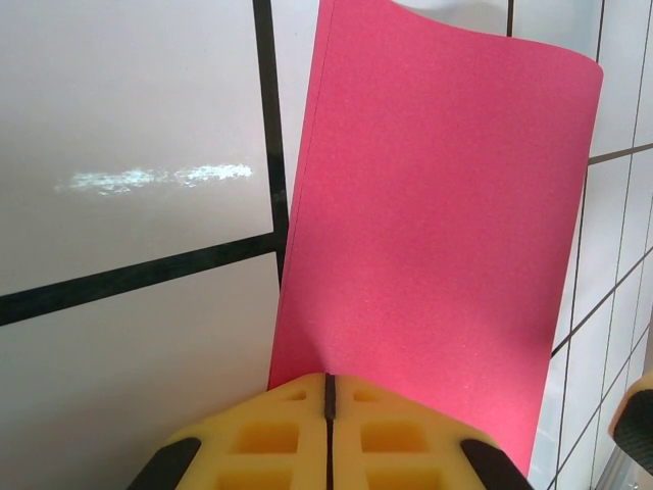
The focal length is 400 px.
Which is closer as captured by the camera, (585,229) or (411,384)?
(411,384)

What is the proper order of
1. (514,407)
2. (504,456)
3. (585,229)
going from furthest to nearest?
(585,229) → (514,407) → (504,456)

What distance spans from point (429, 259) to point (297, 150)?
0.05 meters

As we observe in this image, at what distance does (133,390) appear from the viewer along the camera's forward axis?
0.07 m

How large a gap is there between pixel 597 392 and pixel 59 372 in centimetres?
36.8

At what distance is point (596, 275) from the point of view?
25.6 centimetres

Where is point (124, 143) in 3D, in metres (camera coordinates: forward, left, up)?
(0.059, 0.030, 0.015)

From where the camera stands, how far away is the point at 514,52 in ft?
0.34

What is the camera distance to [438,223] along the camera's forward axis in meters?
0.10

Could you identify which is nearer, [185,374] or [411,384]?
[185,374]

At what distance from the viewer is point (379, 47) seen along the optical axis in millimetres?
88

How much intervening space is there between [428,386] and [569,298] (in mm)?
157

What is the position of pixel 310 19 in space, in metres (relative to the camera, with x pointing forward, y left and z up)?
(0.078, 0.003, 0.044)

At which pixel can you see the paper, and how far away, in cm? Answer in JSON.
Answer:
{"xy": [439, 225], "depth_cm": 10.4}

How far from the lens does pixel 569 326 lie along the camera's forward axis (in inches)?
9.20

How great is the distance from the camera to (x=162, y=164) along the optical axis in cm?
6.3

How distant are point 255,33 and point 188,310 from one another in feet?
0.17

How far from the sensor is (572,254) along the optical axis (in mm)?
217
